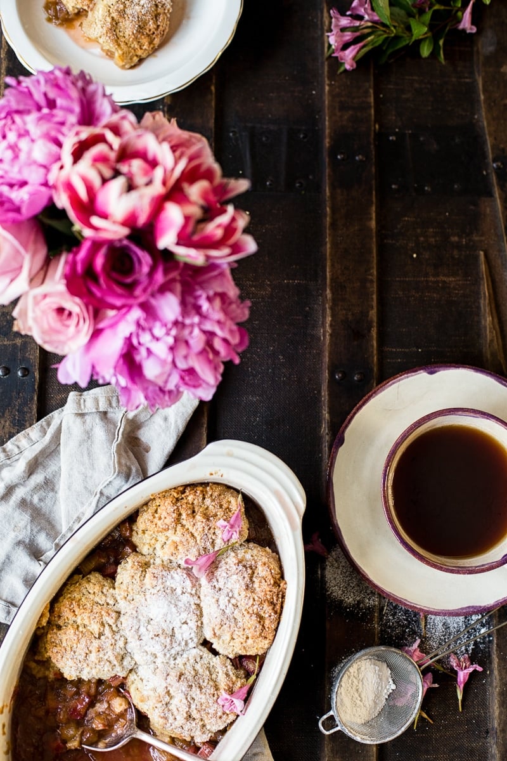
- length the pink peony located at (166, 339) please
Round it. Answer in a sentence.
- My estimate is 10 centimetres.
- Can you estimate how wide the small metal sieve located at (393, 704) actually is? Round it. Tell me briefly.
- Close to 7 centimetres.
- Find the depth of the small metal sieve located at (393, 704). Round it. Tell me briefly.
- Approximately 78 centimetres.
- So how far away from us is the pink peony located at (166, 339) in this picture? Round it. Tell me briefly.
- Estimated at 52 centimetres.
